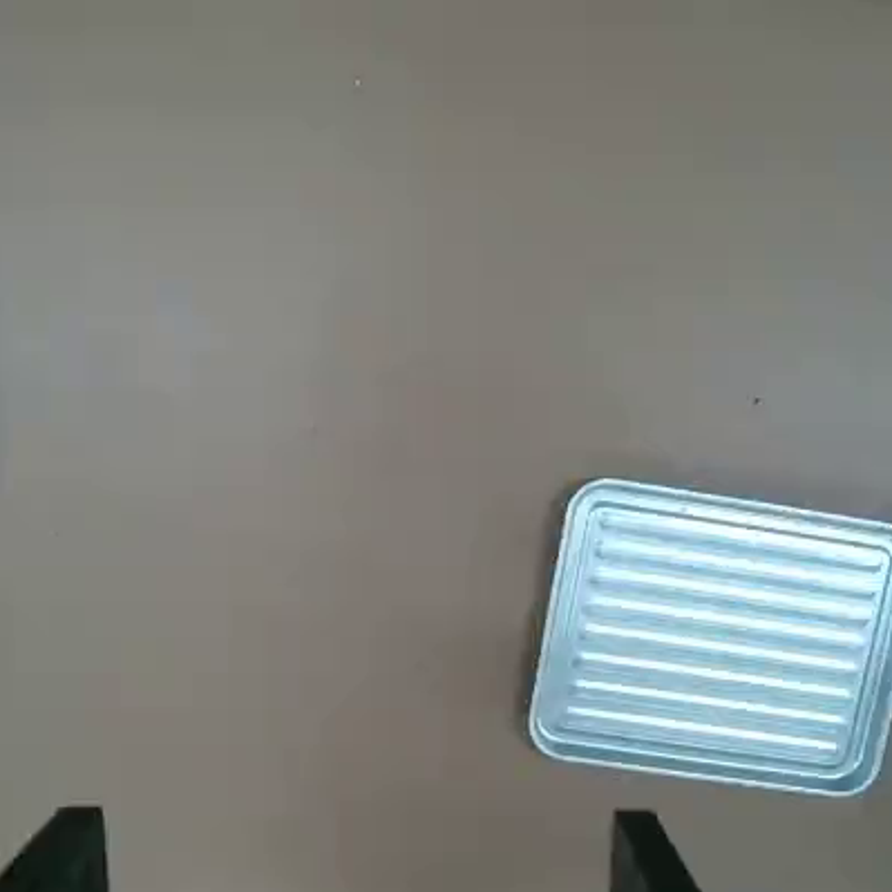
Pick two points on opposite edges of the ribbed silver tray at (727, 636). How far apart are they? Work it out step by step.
Physical size ≈ 19.7 cm
Opposite edges: (705, 776), (751, 502)
Size in pixels = √((751 - 705)² + (776 - 502)²) = 278 px
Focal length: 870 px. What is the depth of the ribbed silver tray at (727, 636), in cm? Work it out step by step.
Distance from the camera = focal length × physical size / size in pixels = 870 × 19.7 / 278 = 61.7 cm
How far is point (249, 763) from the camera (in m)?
0.612
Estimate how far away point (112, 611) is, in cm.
59.4
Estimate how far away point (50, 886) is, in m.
0.119
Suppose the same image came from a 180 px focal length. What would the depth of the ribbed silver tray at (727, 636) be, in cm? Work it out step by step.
Distance from the camera = focal length × physical size / size in pixels = 180 × 19.7 / 278 = 12.8 cm
